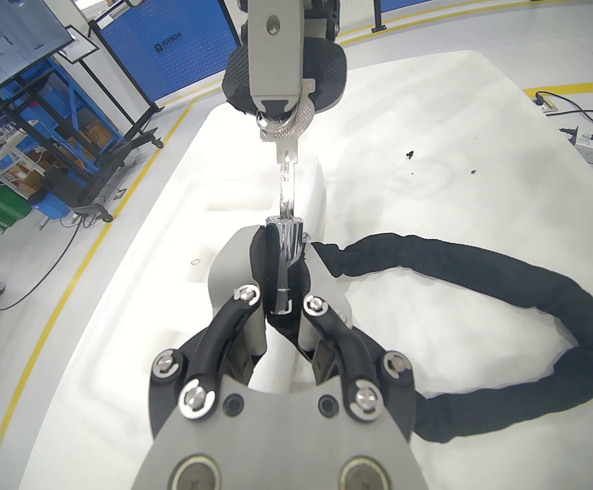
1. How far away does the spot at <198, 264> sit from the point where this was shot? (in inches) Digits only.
9.8
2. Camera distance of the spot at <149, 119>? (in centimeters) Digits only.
305.0
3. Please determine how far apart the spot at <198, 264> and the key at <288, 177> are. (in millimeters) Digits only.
177
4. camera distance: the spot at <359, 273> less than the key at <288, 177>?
no
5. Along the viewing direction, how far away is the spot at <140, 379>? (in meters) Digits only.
0.184
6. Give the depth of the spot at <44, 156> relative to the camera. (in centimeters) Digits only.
177.8
